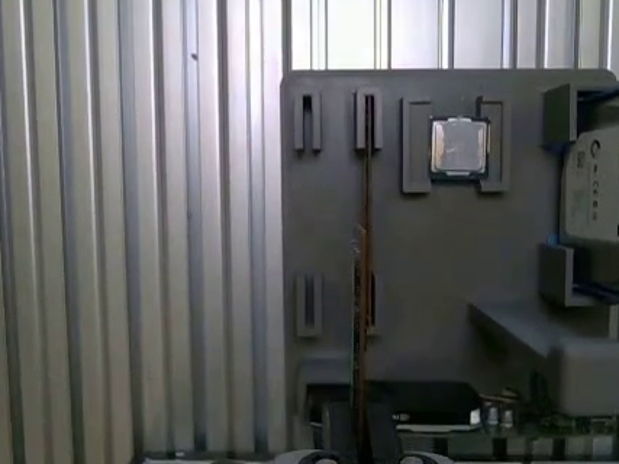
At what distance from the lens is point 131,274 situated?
1.186 feet

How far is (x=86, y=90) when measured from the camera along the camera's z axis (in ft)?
1.160

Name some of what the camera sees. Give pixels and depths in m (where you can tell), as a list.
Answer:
- ram [364, 253]
- small square chip [458, 147]: 0.337 m
- grey fixture plate [458, 266]: 0.353 m

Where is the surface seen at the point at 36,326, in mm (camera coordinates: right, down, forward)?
(-174, 61, 364)

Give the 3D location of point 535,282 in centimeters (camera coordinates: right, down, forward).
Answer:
(14.1, 3.1, 35.4)

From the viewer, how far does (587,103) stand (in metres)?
0.315

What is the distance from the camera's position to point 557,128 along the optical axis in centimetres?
32.8

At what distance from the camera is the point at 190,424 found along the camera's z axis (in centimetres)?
36.7

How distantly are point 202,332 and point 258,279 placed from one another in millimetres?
50

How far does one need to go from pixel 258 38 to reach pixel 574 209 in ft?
0.699

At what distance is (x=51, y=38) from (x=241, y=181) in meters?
0.145

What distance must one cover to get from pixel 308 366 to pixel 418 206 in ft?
0.387

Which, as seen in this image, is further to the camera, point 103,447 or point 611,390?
point 103,447

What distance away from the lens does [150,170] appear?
35.7cm

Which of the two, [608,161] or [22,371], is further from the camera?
[22,371]

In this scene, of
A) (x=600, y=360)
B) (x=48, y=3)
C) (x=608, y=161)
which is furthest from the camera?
(x=48, y=3)

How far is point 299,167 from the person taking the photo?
34.9cm

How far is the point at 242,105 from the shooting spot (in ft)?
1.162
